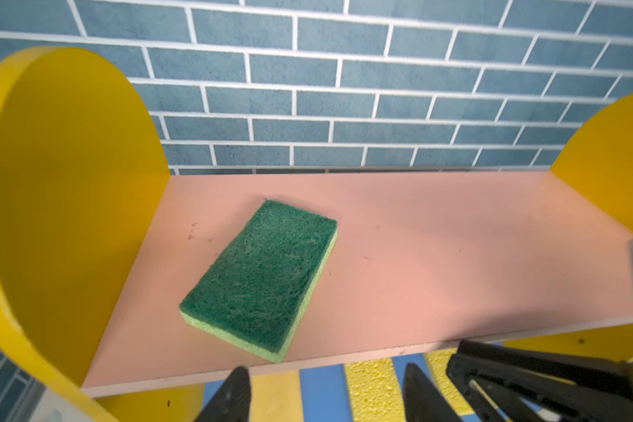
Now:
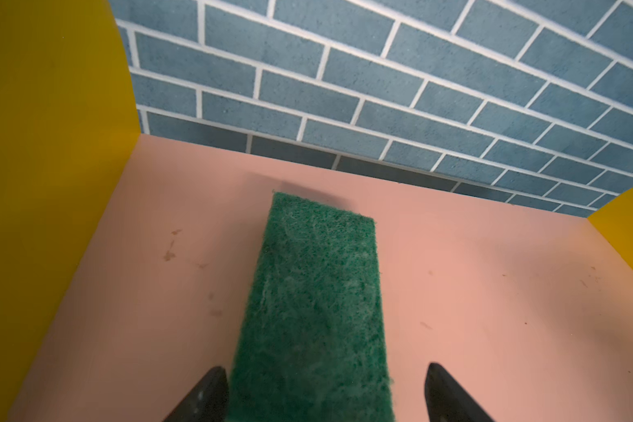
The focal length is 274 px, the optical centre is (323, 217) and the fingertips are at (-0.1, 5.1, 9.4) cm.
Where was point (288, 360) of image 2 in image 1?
[228, 288]
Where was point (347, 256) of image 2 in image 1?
[299, 240]
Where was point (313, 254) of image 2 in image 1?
[274, 236]
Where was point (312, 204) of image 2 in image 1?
[289, 208]
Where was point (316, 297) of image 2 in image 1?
[263, 260]
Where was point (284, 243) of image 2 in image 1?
[258, 228]
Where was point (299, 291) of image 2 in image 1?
[254, 255]
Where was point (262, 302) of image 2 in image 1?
[226, 256]
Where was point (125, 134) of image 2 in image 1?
[159, 176]
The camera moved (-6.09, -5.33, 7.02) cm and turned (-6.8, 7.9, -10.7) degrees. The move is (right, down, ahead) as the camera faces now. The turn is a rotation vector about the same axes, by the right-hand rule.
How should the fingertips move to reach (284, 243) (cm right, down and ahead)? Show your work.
In image 1: (258, 228)
Lens distortion: small
Corrected for the turn = (258, 228) rotated by (6.8, -7.9, 10.7) degrees = (218, 179)
Disparity in x = 218 - 284 = -66 px
Pixels from centre = 218 - 323 = -105 px
Depth = (focal length * move right - pixels from centre * move ahead) / disparity = (274 * (-6.09) - (-105) * 7.02) / (-66) = (-1668.66 - (-737.1)) / (-66) = -931.56 / (-66) = 14.1 cm
Right of the camera = (x - centre x) * depth / focal length = (284 - 323) * 14.1 / 274 = -2.0 cm
Down from the camera = (y - centre y) * depth / focal length = (243 - 217) * 14.1 / 274 = 1.3 cm
From the fingertips = (right, down, depth) - fingertips = (-2.0, 1.3, 14.1) - (-0.1, 5.1, 9.4) = (-1.9, -3.8, 4.7) cm
Between the fingers? no
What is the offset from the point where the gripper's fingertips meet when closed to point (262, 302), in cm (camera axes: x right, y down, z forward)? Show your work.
In image 1: (226, 256)
Lens distortion: small
Corrected for the turn = (226, 256) rotated by (6.8, -7.9, 10.7) degrees = (179, 201)
Disparity in y = 201 - 302 = -101 px
Pixels from centre = 201 - 217 = -16 px
Depth = (focal length * move down - pixels from centre * move ahead) / disparity = (274 * (-5.33) - (-16) * 7.02) / (-101) = (-1460.42 - (-112.32)) / (-101) = -1348.1 / (-101) = 13.3 cm
Right of the camera: about -2.9 cm
Down from the camera: about 3.9 cm
From the fingertips = (right, down, depth) - fingertips = (-2.9, 3.9, 13.3) - (-0.1, 5.1, 9.4) = (-2.8, -1.2, 3.9) cm
Between the fingers? no
